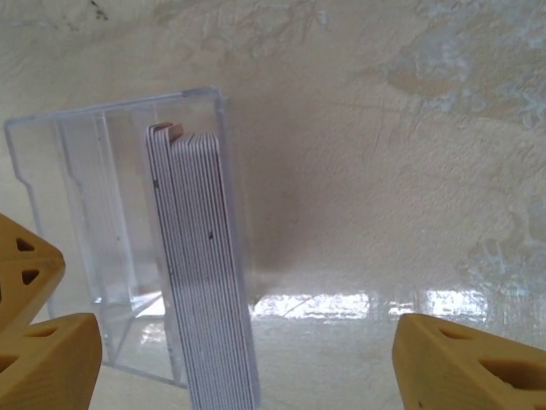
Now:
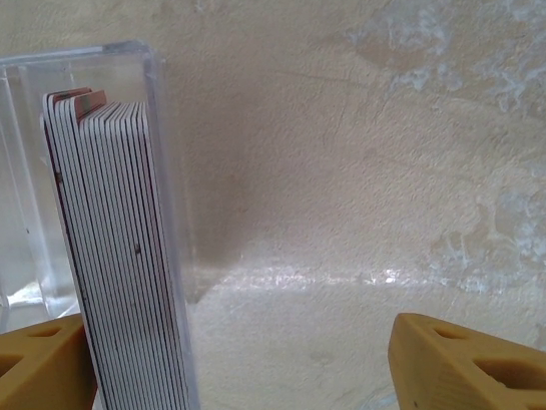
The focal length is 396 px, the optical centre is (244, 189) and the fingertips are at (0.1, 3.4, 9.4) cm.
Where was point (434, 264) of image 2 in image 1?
[472, 269]
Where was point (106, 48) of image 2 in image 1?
[185, 92]
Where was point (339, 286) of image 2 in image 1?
[383, 289]
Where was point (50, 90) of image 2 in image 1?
[148, 124]
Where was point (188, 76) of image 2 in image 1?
[247, 109]
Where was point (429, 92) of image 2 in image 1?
[456, 114]
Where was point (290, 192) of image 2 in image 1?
[335, 205]
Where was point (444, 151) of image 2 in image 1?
[474, 165]
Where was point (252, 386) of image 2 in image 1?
[306, 384]
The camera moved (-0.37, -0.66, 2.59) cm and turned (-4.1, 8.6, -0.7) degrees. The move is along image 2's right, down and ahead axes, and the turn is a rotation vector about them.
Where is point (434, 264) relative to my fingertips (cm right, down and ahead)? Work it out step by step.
Same point in image 1: (472, 269)
Lens distortion: small
Corrected for the turn = (472, 269) rotated by (4.1, -8.6, 0.7) degrees = (396, 238)
Disparity in x = 396 - 434 = -38 px
Pixels from centre = 396 - 244 = 152 px
Depth = (focal length * move right - pixels from centre * move ahead) / disparity = (396 * (-0.37) - 152 * 2.59) / (-38) = (-146.52 - 393.68) / (-38) = -540.2 / (-38) = 14.2 cm
Right of the camera = (x - centre x) * depth / focal length = (434 - 244) * 14.2 / 396 = 6.8 cm
Down from the camera = (y - centre y) * depth / focal length = (264 - 189) * 14.2 / 396 = 2.7 cm
From the fingertips = (right, down, depth) - fingertips = (6.8, 2.7, 14.2) - (0.1, 3.4, 9.4) = (6.7, -0.7, 4.8) cm
Between the fingers? no
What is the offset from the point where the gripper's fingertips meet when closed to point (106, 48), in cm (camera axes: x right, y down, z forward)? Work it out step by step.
Same point in image 1: (185, 92)
Lens distortion: small, but the shift is too small to rely on once the turn is undone
Depth ≈ 14.2 cm
Right of the camera = (x - centre x) * depth / focal length = (106 - 244) * 14.2 / 396 = -4.9 cm
Down from the camera = (y - centre y) * depth / focal length = (48 - 189) * 14.2 / 396 = -5.1 cm
From the fingertips = (right, down, depth) - fingertips = (-4.9, -5.1, 14.2) - (0.1, 3.4, 9.4) = (-5.0, -8.5, 4.8) cm
Between the fingers? no
